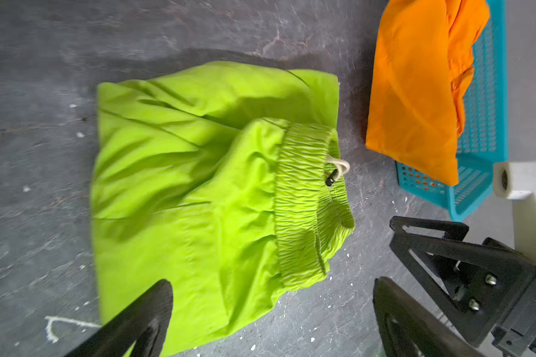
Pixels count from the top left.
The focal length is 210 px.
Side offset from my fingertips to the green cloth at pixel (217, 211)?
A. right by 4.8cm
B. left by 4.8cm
B

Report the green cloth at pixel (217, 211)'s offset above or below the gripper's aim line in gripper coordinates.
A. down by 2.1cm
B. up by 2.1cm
A

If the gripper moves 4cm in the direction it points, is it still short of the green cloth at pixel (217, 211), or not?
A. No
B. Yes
B

